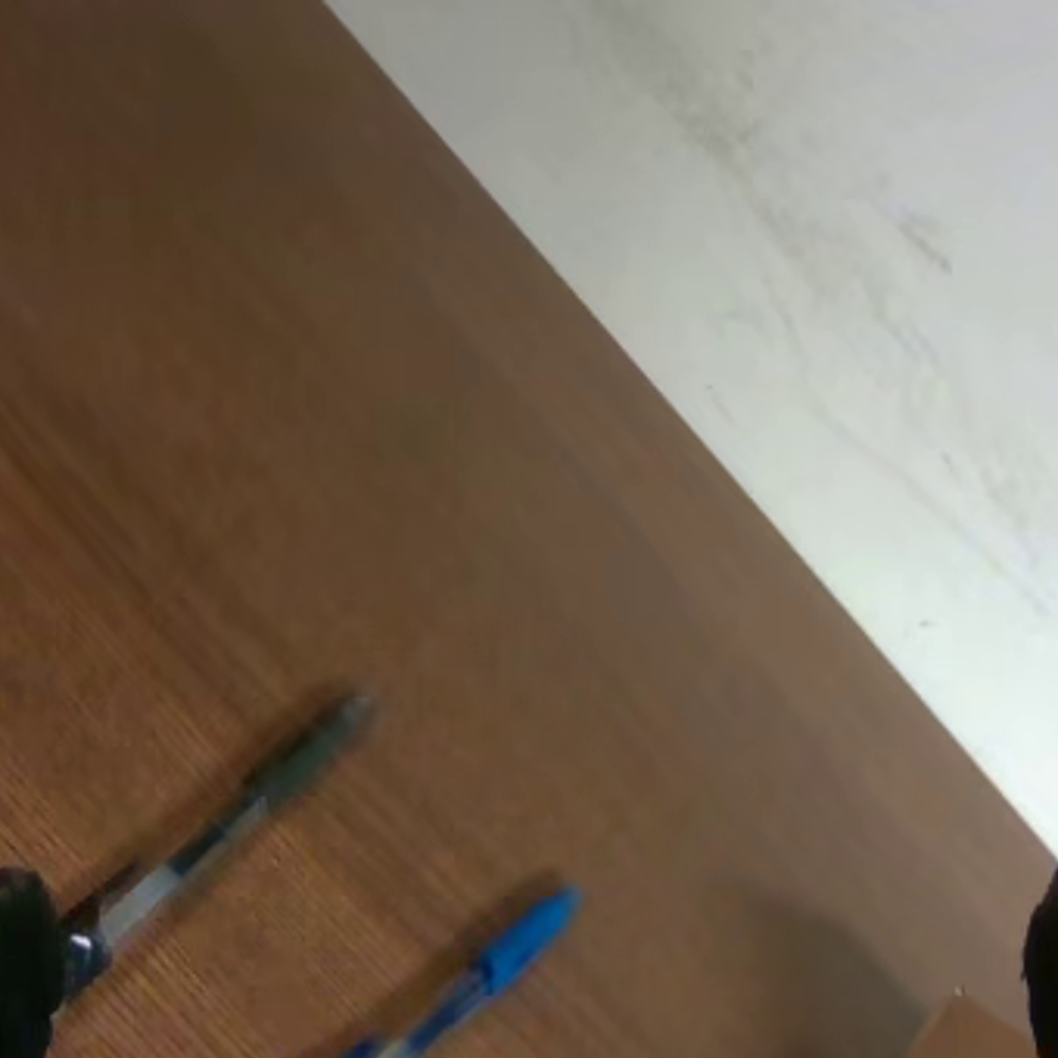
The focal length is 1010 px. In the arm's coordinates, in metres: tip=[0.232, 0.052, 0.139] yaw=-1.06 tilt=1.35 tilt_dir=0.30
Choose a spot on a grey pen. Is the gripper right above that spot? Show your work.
Grey pen: pixel (228, 823)
Spot straight below the gripper: below the picture
Error right in the picture ≈ 0.029 m
Error up in the picture ≈ 0.094 m
Picture right, in the arm's axes = (cos(yaw), sin(yaw)) = (cos(-1.06), sin(-1.06)) = (0.489, -0.872)
Picture up, in the arm's axes = (-sin(yaw), cos(yaw)) = (0.872, 0.489)
Move = error right × picture right + error up × picture up = 0.029 × (0.489, -0.872) + 0.094 × (0.872, 0.489) = (0.096, 0.021) m
Target = tip + move = (0.232, 0.052) + (0.096, 0.021) = (0.328, 0.073) m
Distance to move = √(0.096² + 0.021²) = 0.098 m
Lined up (within 0.02 m)? 0.098 ≥ 0.02, so no
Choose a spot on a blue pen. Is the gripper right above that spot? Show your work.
Blue pen: pixel (446, 1003)
Spot straight below the gripper: below the picture
Error right in the picture ≈ 0.101 m
Error up in the picture ≈ 0.068 m
Picture right, in the arm's axes = (cos(yaw), sin(yaw)) = (cos(-1.06), sin(-1.06)) = (0.489, -0.872)
Picture up, in the arm's axes = (-sin(yaw), cos(yaw)) = (0.872, 0.489)
Move = error right × picture right + error up × picture up = 0.101 × (0.489, -0.872) + 0.068 × (0.872, 0.489) = (0.109, -0.055) m
Target = tip + move = (0.232, 0.052) + (0.109, -0.055) = (0.341, -0.003) m
Distance to move = √(0.109² + (-0.055)²) = 0.122 m
Lined up (within 0.02 m)? 0.122 ≥ 0.02, so no
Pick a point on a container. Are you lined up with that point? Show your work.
Container: pixel (975, 1053)
Spot straight below the gripper: below the picture
Error right in the picture ≈ 0.308 m
Error up in the picture ≈ 0.095 m
Picture right, in the arm's axes = (cos(yaw), sin(yaw)) = (cos(-1.06), sin(-1.06)) = (0.489, -0.872)
Picture up, in the arm's axes = (-sin(yaw), cos(yaw)) = (0.872, 0.489)
Move = error right × picture right + error up × picture up = 0.308 × (0.489, -0.872) + 0.095 × (0.872, 0.489) = (0.233, -0.222) m
Target = tip + move = (0.232, 0.052) + (0.233, -0.222) = (0.465, -0.170) m
Distance to move = √(0.233² + (-0.222)²) = 0.322 m
Lined up (within 0.02 m)? 0.322 ≥ 0.02, so no
